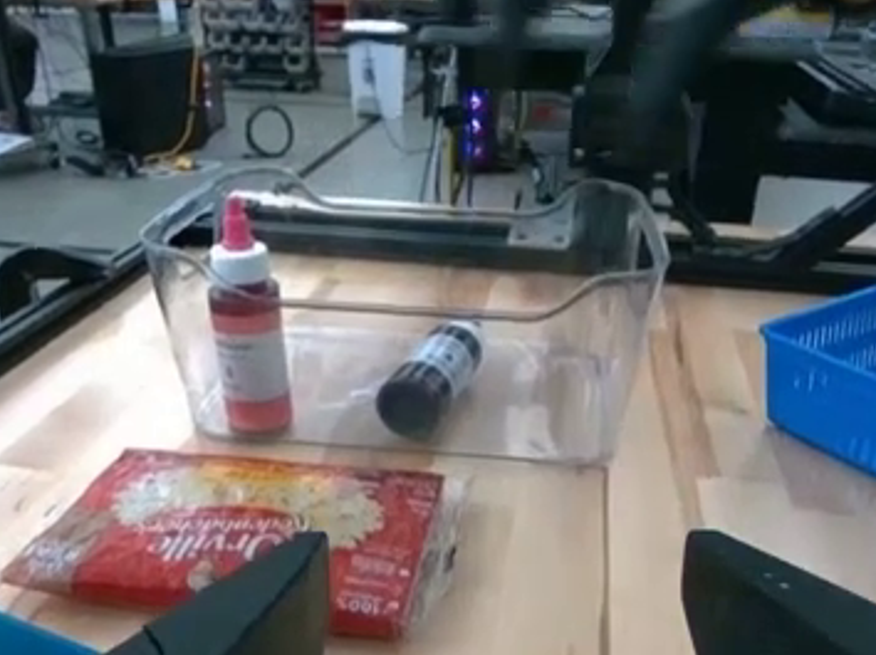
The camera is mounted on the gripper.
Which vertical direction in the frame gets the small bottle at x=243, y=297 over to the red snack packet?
Down.

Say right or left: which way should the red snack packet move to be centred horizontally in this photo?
Right.

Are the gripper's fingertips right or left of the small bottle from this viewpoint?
Right.

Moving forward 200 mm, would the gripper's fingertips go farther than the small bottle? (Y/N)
N.

